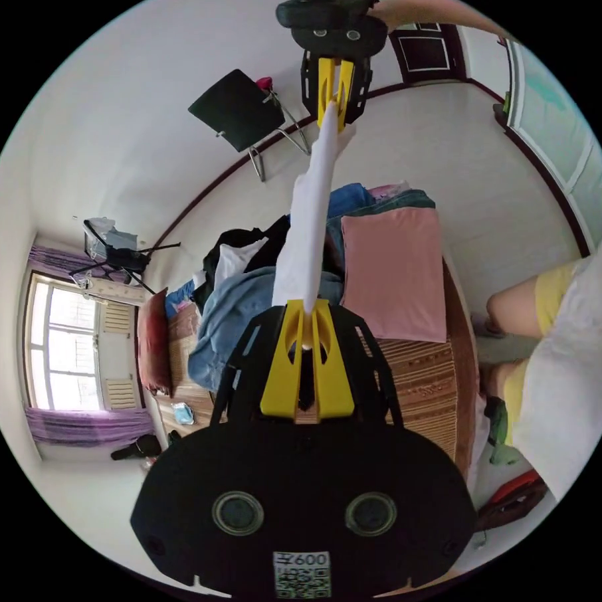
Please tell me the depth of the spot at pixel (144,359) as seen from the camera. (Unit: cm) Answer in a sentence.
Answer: The spot at pixel (144,359) has a depth from the camera of 108.5 centimeters.
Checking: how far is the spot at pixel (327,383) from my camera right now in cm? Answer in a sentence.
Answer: The range from the camera to the spot at pixel (327,383) is 7.2 centimeters.
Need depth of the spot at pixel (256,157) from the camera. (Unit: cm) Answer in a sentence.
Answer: The picture puts the spot at pixel (256,157) at a depth of 186.1 centimeters.
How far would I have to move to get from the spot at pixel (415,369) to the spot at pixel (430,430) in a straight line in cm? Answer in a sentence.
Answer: The distance separating the spot at pixel (415,369) and the spot at pixel (430,430) is roughly 22.2 centimeters.
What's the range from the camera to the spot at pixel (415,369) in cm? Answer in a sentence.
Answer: From the lens, the spot at pixel (415,369) is about 46.3 centimeters away.
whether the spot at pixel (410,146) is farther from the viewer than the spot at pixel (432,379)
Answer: Yes
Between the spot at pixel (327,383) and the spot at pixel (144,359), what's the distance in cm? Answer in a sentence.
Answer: The spot at pixel (144,359) lies at a distance from the spot at pixel (327,383) of about 162.2 centimeters.
